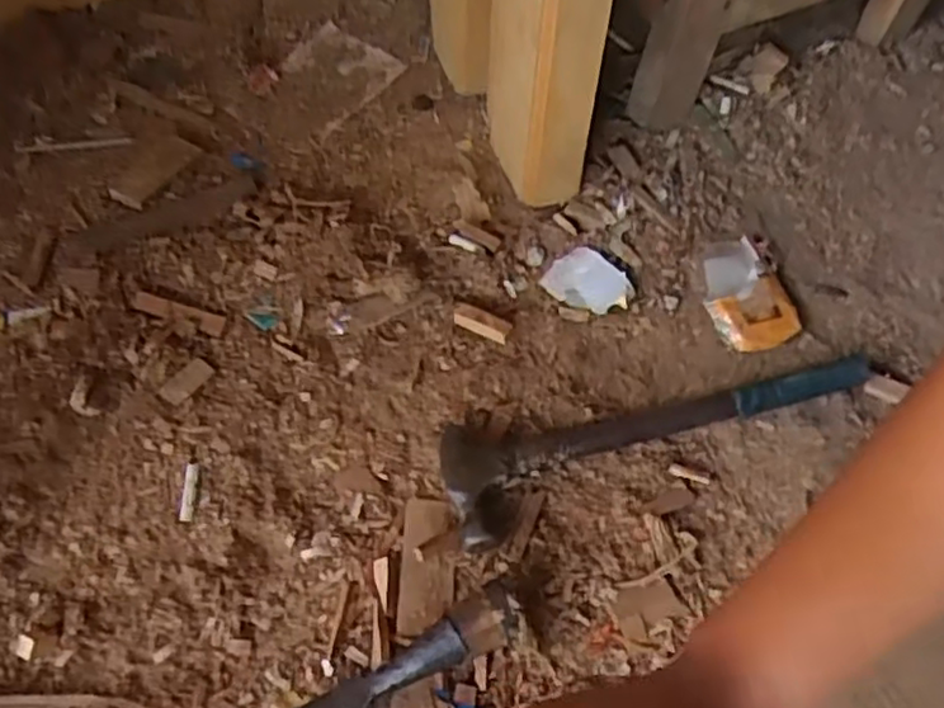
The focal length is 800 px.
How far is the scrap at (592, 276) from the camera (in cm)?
67.8
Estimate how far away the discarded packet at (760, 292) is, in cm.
68.0
